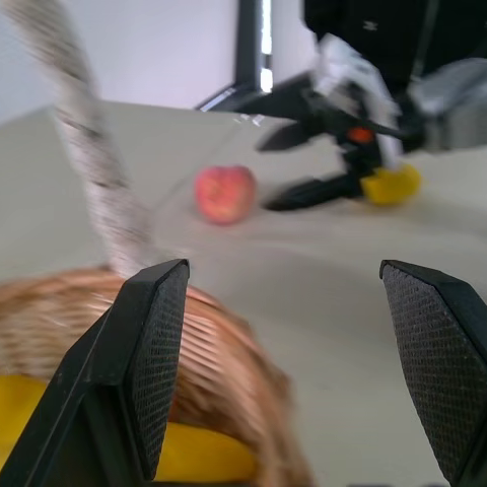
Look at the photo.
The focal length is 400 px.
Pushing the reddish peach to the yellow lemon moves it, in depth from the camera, closer
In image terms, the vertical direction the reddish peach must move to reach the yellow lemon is down.
